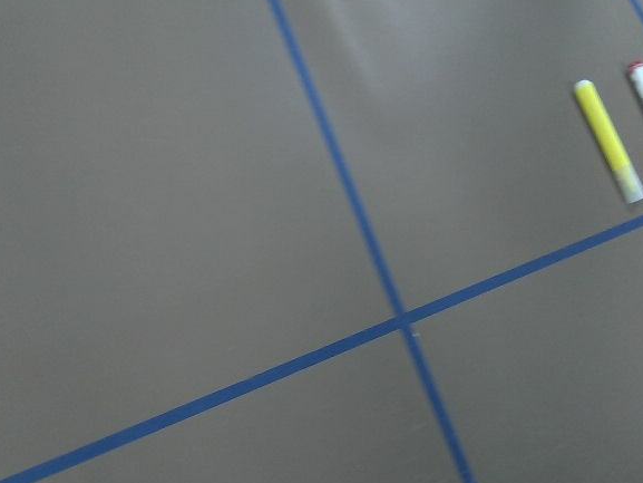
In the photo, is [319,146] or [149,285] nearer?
[149,285]

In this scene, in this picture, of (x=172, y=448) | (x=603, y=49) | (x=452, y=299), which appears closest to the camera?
(x=172, y=448)

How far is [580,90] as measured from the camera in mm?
519

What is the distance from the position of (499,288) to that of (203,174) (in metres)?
0.28

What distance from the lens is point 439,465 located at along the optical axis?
16.20 inches

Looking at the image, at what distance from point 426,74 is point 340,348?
27.6 cm

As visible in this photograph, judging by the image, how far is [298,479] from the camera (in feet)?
1.28

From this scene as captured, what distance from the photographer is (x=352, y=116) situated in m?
0.47

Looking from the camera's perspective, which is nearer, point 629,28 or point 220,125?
point 220,125

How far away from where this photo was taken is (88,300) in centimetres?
39.7

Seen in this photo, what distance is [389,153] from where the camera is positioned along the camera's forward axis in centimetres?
47.3

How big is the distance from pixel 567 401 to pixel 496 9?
0.39 m

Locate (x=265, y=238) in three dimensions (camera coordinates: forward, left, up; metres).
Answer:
(0.433, 0.047, 0.003)

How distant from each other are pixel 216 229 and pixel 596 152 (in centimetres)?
38.1

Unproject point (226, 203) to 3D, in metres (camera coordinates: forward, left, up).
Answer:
(0.434, 0.079, 0.032)

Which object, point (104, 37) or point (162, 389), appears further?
point (104, 37)

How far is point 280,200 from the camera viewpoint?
0.44 m

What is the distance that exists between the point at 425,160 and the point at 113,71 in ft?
0.94

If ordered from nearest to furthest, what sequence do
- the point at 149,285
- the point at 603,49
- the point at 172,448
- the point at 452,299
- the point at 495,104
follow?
the point at 172,448 < the point at 149,285 < the point at 452,299 < the point at 495,104 < the point at 603,49

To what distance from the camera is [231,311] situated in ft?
1.36

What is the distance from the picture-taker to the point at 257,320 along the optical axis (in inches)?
16.35

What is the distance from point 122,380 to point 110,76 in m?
0.25

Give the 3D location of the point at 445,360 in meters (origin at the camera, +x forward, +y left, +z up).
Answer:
(0.433, -0.104, -0.100)
